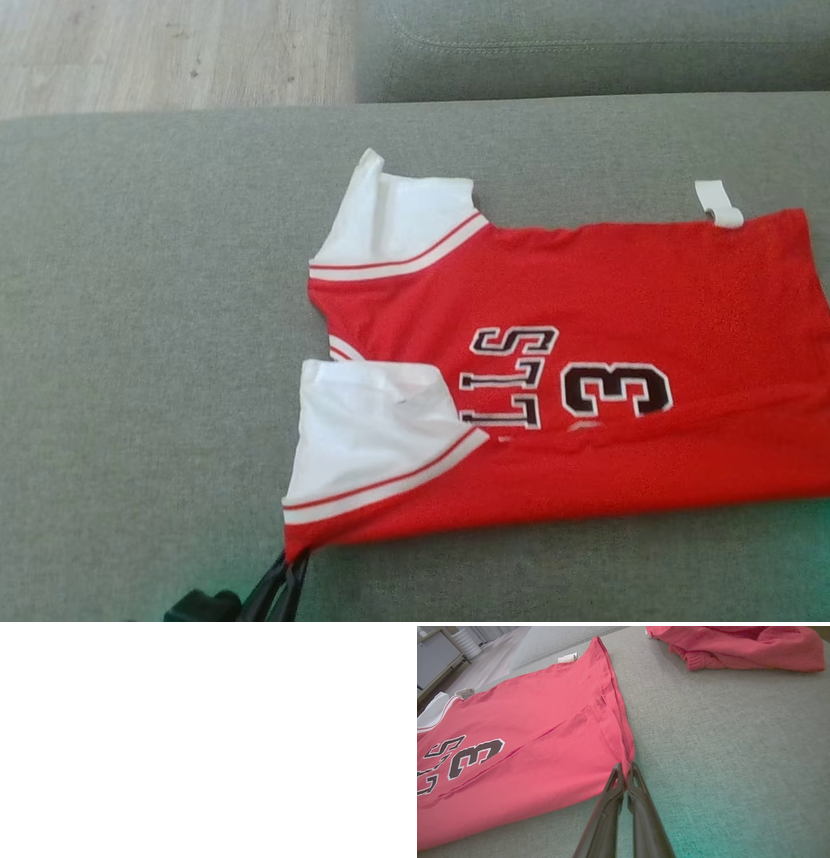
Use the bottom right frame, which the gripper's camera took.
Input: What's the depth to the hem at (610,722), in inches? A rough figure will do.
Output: 5 in
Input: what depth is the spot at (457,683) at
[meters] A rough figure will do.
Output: 1.87 m
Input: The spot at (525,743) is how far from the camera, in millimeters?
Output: 159 mm
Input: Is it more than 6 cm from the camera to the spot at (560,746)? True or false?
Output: true
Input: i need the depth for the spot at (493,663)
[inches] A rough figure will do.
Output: 73 in
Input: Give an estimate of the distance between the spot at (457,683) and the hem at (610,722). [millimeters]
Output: 2827 mm
